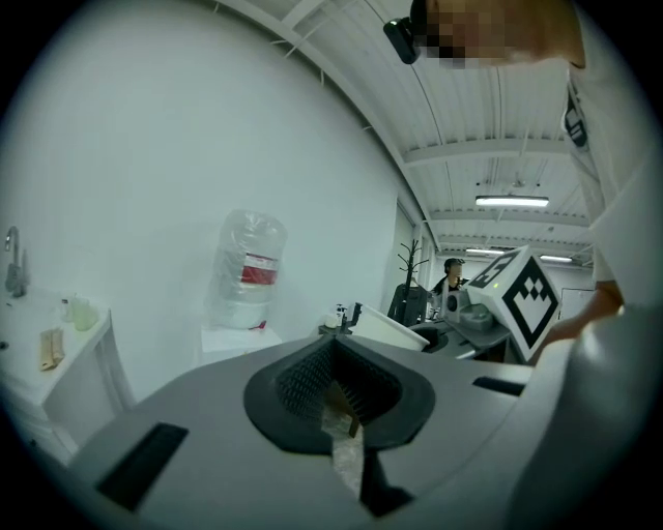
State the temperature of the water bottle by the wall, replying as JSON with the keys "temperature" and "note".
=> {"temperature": null, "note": "The temperature of the bottle can't be told from a photo."}
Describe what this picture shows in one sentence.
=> A fisheye view of a white-walled room shows a dark mesh-lined gripper piece in the foreground, a large plastic-wrapped water bottle by the wall, a sink on the left, and a person in white on the right beside a cube with black-and-white markers, with another person in the background.
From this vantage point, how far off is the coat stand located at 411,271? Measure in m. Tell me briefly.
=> Maybe 1.77m.
